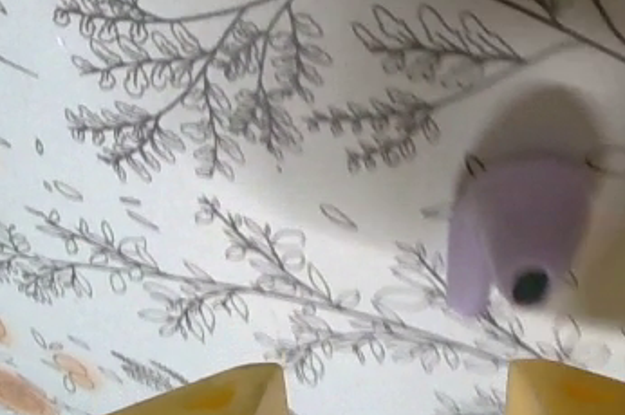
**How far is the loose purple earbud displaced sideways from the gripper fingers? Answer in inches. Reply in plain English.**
Around 0.5 inches to the right.

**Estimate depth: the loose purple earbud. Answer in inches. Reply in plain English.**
3.1 inches or so.

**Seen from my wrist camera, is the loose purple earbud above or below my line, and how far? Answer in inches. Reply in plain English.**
I'd say 1.1 inches up.

